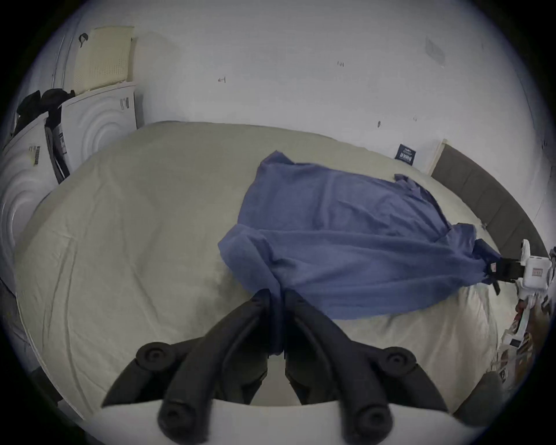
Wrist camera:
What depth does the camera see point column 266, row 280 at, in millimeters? Close to 133 millimeters.
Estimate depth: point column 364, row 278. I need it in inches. Around 6.8 inches.
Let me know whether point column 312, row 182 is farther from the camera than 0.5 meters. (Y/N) N
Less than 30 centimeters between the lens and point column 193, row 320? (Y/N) Y
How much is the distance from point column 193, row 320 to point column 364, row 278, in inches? That's roughly 7.6 inches.
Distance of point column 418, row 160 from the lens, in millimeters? Maybe 913 millimeters.
